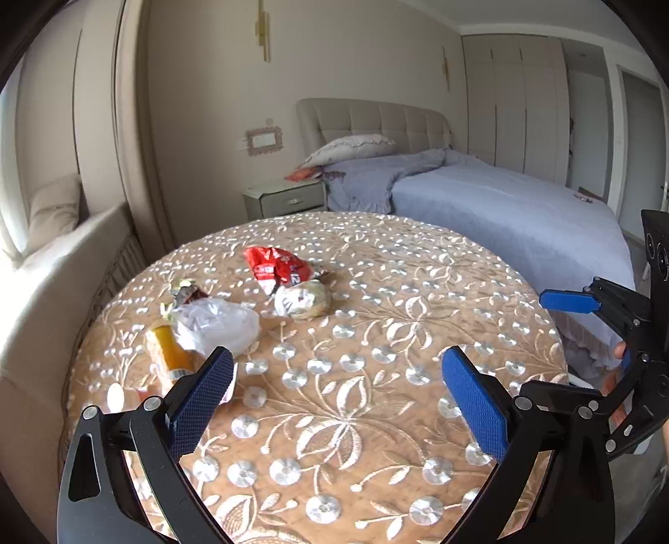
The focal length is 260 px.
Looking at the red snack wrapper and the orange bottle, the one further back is the red snack wrapper.
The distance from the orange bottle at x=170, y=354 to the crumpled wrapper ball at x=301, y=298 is 6 inches.
